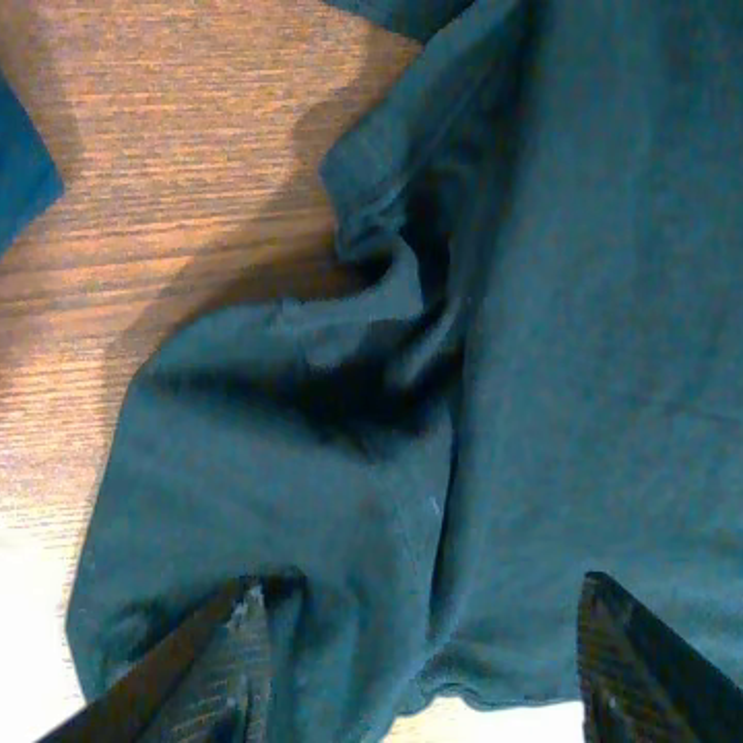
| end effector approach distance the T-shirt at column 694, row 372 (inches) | 5.6 |
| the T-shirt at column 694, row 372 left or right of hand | right |
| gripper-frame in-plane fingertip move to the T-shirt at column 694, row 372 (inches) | 3.8 to the right, 1.3 down |
